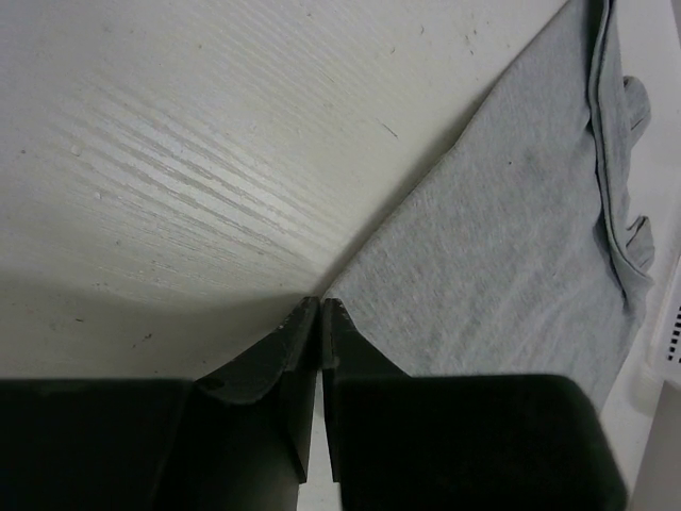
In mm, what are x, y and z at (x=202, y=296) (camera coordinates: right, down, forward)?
(-39, 10, 124)

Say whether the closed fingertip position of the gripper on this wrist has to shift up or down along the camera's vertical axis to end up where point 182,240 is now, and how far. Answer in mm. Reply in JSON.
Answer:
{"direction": "up", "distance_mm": 23}

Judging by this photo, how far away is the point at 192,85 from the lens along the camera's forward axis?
0.112m

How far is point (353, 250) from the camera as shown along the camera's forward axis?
16.0 cm

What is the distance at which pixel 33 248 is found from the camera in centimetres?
9.6

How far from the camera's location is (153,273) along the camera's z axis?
11.4 centimetres

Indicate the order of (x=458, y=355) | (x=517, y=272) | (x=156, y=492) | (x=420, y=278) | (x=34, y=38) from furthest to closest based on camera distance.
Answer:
1. (x=517, y=272)
2. (x=458, y=355)
3. (x=420, y=278)
4. (x=34, y=38)
5. (x=156, y=492)

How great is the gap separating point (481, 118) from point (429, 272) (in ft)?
0.255

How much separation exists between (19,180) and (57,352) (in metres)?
0.042

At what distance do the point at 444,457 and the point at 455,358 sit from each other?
0.668 ft

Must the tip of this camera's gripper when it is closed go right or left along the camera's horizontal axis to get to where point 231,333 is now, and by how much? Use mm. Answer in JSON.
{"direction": "left", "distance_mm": 28}

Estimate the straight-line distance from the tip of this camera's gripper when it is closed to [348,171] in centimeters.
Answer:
5.1

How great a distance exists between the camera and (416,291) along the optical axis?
7.47 inches

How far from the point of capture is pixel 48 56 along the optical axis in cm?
9.2

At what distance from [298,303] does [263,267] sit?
0.067 feet

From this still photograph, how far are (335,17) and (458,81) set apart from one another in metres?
0.072

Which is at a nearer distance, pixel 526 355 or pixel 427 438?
pixel 427 438

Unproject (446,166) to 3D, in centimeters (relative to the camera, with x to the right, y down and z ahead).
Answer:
(5.1, -4.2, 18.5)

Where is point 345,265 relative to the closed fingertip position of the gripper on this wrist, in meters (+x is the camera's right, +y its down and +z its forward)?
(0.010, -0.015, 0.010)

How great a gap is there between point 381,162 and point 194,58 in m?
0.078

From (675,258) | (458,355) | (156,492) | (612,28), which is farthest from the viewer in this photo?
(675,258)

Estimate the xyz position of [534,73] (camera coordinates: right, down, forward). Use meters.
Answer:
(0.111, -0.103, 0.225)

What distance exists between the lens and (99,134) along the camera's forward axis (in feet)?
0.329

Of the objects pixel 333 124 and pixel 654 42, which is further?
pixel 654 42

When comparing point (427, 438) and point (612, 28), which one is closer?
point (427, 438)

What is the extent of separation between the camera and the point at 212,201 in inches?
4.78

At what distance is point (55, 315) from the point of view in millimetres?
101
